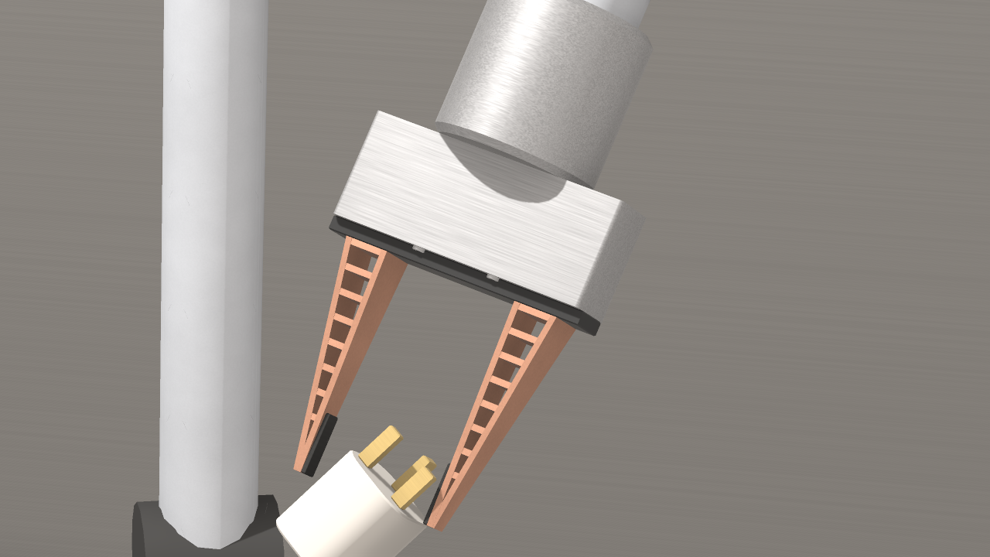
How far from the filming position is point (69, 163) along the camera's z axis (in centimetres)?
246.1

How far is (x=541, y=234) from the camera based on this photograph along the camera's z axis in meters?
1.535

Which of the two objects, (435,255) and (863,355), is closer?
(435,255)

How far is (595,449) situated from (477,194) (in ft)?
2.936

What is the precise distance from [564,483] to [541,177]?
915 millimetres

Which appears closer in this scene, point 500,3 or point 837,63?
point 500,3

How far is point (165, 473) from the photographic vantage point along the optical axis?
2012 mm

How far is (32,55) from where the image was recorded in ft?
8.033

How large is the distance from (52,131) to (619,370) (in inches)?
14.88

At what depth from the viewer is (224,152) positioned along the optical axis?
1.928 meters

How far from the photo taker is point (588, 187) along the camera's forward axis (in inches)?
61.10

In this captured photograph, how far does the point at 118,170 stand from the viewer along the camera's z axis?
8.054 feet

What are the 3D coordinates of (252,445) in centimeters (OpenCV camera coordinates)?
(-12.1, 8.4, 200.8)

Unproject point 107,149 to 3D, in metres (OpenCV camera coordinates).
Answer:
(-0.237, -0.079, 2.453)

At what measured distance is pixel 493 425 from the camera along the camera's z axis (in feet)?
5.024

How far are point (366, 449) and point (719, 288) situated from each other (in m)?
0.864

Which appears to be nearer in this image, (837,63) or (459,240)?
(459,240)

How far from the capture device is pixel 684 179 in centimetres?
237.3

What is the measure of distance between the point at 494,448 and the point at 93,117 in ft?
3.130

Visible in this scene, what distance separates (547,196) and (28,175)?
3.221 feet

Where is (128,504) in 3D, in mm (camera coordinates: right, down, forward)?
(-230, 141, 2512)
